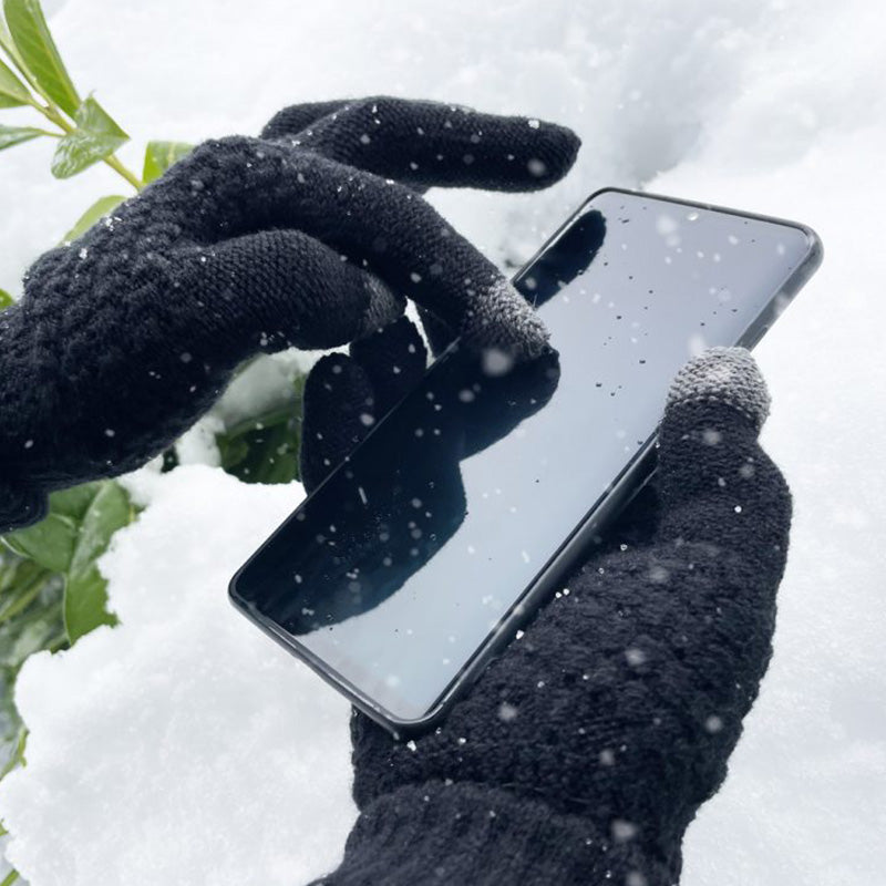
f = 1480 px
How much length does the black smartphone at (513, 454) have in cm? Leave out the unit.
15.0
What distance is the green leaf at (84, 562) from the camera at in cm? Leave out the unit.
42.8
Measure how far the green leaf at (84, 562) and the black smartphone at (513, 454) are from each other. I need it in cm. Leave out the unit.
14.2
